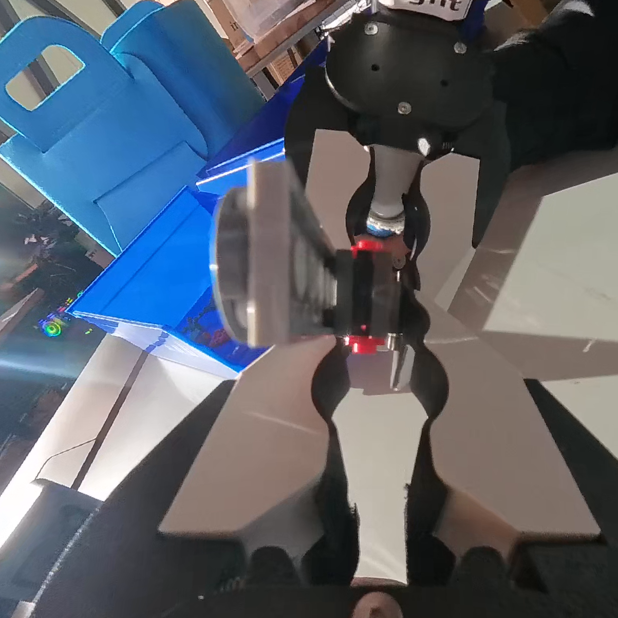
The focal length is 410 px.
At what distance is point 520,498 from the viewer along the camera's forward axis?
2.41 inches

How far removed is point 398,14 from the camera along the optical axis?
7.41 inches

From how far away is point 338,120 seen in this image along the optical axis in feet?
0.594

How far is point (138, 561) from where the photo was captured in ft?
0.205

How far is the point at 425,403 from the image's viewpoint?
0.332 feet

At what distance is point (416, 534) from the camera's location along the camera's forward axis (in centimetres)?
19.0

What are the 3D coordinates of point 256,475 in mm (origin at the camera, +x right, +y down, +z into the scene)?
(-8, 30, 73)

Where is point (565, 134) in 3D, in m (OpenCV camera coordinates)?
(0.191, -0.127, 0.286)

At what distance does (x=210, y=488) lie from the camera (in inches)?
2.83

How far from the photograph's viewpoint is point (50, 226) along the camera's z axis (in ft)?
12.031

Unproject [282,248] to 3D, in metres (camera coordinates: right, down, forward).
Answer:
(-0.002, -0.007, 0.055)

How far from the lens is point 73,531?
1.128ft
